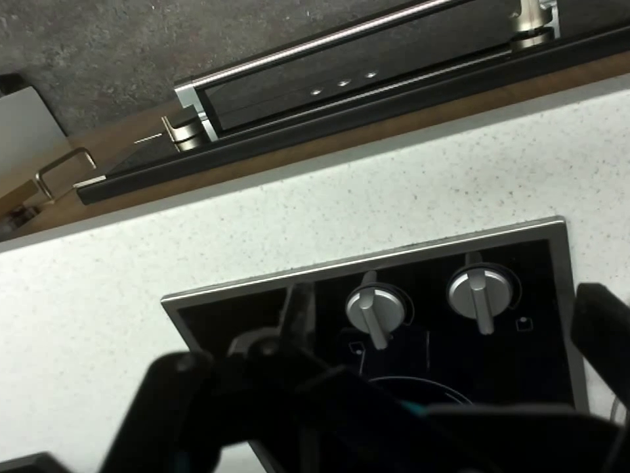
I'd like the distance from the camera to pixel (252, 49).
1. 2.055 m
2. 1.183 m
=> 2.
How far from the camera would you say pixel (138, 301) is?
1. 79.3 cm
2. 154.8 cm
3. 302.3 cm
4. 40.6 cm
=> 4.
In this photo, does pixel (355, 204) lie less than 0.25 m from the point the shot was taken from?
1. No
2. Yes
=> 1.
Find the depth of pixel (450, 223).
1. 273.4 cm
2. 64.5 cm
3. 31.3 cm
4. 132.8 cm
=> 3.
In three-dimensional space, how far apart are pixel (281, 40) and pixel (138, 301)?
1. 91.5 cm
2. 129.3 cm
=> 1.
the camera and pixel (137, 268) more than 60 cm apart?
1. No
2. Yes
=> 1.
